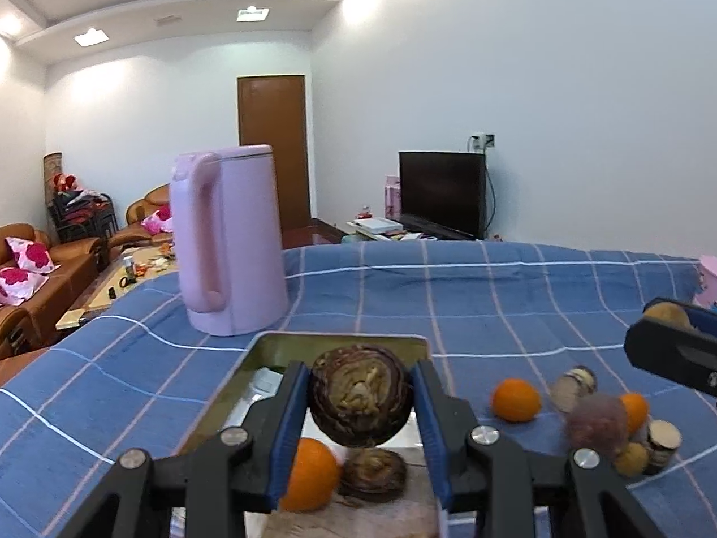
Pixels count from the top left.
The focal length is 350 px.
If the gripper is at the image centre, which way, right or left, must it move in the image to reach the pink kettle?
Left
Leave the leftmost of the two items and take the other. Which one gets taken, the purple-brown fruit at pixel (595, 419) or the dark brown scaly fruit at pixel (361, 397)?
The purple-brown fruit
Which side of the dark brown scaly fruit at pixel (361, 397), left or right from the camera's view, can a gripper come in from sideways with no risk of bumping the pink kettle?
Right
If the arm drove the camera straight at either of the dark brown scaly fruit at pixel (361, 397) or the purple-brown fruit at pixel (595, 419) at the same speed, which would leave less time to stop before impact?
The dark brown scaly fruit
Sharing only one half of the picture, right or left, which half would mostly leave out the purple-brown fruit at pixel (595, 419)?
Left
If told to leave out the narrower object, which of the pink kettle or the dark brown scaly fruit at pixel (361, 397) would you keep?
The pink kettle
